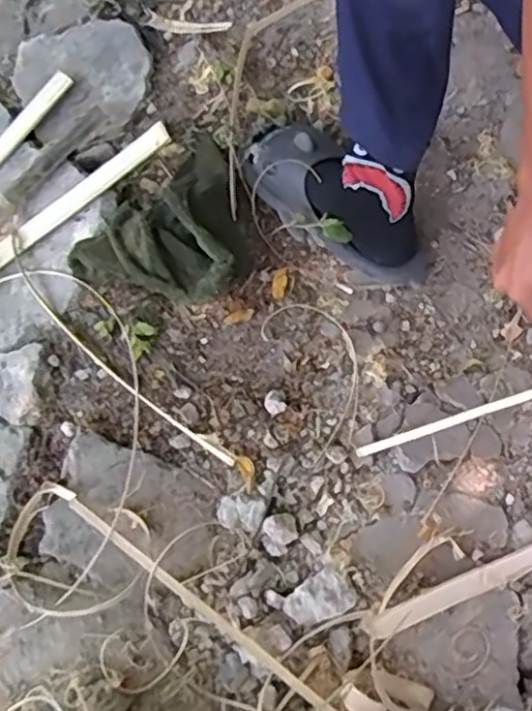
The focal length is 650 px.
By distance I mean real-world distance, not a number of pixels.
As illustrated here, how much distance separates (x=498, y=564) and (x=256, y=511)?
0.899 ft

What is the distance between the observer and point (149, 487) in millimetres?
779

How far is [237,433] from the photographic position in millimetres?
792

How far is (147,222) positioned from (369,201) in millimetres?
261

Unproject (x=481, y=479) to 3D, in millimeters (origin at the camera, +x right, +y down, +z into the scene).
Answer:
(252, 140, 736)

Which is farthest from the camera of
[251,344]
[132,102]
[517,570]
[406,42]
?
[132,102]

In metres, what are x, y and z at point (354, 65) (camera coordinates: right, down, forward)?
(0.095, -0.306, 0.653)

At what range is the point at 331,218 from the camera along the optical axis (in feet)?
2.474

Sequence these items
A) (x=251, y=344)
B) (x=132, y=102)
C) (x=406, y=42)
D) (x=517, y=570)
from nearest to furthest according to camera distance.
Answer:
1. (x=406, y=42)
2. (x=517, y=570)
3. (x=251, y=344)
4. (x=132, y=102)

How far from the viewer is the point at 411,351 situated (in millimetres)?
791

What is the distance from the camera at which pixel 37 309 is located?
863 millimetres

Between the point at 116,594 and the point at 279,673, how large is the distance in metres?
0.191

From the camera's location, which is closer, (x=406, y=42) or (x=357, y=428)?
(x=406, y=42)

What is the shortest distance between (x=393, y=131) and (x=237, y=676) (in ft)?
1.950

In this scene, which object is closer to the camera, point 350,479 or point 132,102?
point 350,479

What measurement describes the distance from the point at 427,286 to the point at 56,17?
754 mm

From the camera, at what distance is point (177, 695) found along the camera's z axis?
0.713 m

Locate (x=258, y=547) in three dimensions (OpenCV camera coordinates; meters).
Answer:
(-0.002, 0.211, 0.756)

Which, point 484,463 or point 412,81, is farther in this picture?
point 484,463

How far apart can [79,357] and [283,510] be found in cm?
30.5

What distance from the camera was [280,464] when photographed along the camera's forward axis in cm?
77.0

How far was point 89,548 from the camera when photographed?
75.3 cm

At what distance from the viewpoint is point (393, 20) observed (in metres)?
0.584
